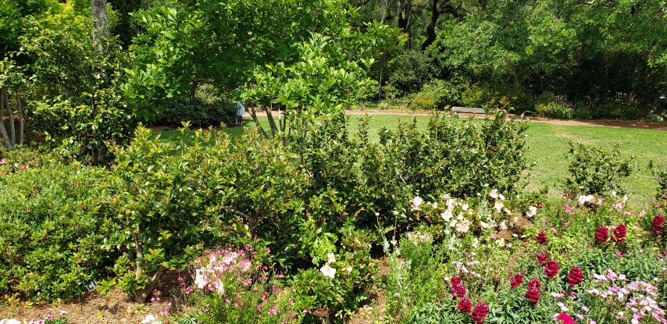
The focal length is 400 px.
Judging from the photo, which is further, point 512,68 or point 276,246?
point 512,68

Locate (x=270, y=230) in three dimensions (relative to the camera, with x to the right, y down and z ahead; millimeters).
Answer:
(-540, 590, 3418)

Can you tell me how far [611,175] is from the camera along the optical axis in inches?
189

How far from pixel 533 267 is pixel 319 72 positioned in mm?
2630

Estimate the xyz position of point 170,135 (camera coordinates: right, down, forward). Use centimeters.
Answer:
(-438, -71, 1070)

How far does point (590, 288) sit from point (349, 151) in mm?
2278

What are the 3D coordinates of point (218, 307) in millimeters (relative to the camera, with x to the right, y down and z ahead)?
(-676, 857, 2336)

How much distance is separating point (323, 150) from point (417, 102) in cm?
1522

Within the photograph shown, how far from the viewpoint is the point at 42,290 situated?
300cm

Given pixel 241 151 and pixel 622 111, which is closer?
pixel 241 151

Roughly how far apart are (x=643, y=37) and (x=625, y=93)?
4.30m

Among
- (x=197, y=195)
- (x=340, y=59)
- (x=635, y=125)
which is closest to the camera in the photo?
(x=197, y=195)

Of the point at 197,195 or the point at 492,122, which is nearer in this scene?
the point at 197,195

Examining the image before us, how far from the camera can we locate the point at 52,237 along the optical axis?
311cm

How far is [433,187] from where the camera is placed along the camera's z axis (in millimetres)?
4359

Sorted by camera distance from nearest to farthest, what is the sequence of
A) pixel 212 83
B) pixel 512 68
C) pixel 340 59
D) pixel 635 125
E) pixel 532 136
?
1. pixel 340 59
2. pixel 212 83
3. pixel 532 136
4. pixel 635 125
5. pixel 512 68

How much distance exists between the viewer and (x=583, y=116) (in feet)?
53.3

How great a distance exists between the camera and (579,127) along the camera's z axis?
13664mm

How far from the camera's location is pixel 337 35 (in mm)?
5207

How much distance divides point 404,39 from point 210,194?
1974 cm

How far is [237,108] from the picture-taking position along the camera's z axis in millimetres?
13180

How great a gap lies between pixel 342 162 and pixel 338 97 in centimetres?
70

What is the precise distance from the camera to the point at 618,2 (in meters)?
13.1
